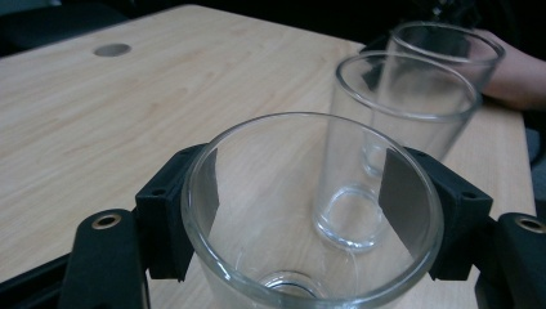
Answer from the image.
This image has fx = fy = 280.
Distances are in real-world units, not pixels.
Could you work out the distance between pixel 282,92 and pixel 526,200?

24.5 centimetres

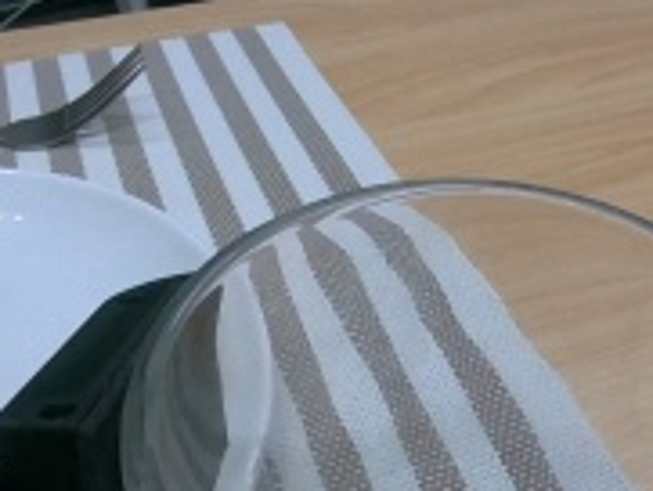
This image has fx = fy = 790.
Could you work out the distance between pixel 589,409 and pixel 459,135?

21.9 centimetres

